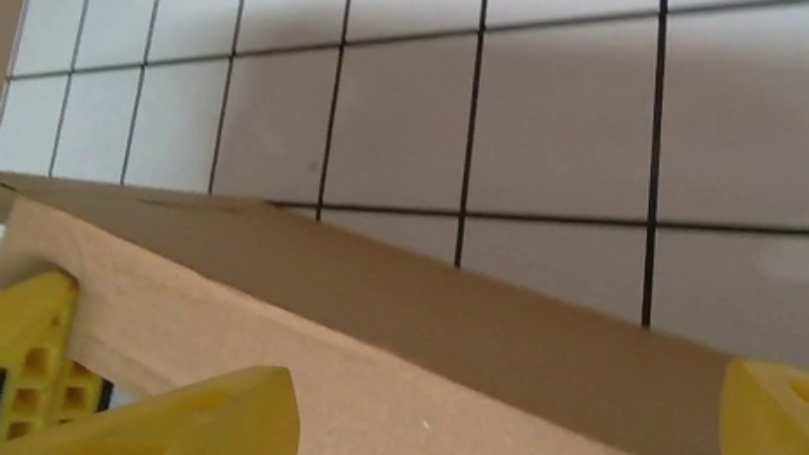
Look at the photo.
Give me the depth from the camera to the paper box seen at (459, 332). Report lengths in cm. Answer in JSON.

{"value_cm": 20.9}

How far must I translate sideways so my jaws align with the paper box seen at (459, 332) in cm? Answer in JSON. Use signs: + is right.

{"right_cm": -1.3}

